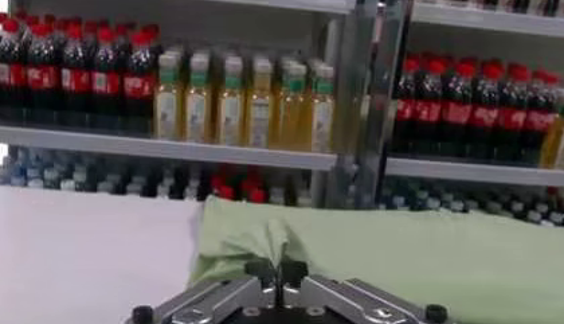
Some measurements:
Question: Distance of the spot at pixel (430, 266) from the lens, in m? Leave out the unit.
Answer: 0.419

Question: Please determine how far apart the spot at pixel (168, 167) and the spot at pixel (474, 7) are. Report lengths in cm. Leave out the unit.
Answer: 86.8

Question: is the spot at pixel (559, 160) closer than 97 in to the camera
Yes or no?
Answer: yes

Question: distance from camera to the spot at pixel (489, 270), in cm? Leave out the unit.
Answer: 42.4

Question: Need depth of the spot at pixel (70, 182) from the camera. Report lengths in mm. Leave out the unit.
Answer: 1018

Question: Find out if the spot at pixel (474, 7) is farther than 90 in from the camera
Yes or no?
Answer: no

